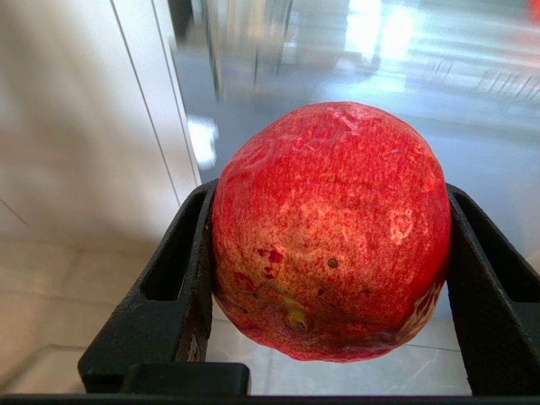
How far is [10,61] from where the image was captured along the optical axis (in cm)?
55.4

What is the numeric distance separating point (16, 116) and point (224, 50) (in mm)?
459

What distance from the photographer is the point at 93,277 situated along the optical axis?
1085mm

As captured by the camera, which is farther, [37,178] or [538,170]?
[37,178]

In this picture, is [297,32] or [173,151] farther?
[173,151]

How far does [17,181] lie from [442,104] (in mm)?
853

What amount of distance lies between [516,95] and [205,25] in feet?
1.17

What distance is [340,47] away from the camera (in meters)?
0.40

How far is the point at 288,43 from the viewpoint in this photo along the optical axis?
1.318ft

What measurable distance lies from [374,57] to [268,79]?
122 millimetres

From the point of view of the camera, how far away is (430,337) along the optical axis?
98.3cm

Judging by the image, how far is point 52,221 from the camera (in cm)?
96.9

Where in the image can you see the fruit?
(331, 225)

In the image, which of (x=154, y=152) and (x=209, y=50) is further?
(x=154, y=152)

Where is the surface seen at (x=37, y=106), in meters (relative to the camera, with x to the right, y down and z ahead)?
(-0.380, -0.158, 0.625)

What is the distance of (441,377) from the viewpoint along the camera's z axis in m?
0.93

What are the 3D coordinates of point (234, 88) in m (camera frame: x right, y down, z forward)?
(-0.041, -0.134, 0.431)

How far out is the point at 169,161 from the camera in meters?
0.70
